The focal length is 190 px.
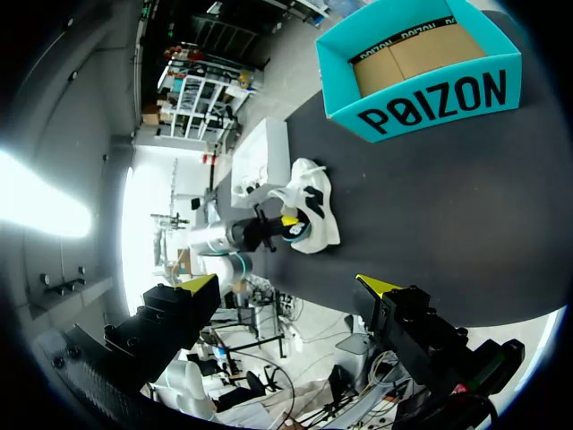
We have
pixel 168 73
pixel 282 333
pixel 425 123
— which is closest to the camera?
pixel 425 123

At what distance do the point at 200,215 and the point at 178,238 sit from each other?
2256mm

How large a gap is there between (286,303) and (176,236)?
338.8 cm

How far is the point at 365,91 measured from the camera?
1.311 feet

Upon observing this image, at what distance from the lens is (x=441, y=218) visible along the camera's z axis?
272mm

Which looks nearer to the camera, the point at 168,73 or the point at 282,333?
the point at 282,333

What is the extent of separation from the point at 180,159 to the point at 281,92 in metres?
3.63

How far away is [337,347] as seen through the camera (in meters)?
0.94

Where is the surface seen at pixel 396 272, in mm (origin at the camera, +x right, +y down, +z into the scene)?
(233, 133, 346)

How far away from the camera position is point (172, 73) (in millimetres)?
2135

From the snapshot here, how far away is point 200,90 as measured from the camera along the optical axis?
9.210ft

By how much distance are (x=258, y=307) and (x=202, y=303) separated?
2081mm

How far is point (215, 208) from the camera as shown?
1.56 metres

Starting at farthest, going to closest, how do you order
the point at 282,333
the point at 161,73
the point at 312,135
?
the point at 161,73
the point at 282,333
the point at 312,135

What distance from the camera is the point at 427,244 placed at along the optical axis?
295 mm

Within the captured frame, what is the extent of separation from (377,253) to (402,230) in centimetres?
8.2

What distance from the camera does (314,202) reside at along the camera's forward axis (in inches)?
19.29

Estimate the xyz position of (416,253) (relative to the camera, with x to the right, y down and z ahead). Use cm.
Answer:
(26.0, 8.7, 31.2)

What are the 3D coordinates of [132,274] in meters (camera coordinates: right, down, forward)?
(-3.926, 1.608, 3.405)

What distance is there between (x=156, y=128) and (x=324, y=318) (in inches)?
231.33

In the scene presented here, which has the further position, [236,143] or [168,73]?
[236,143]

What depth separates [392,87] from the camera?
20.7cm
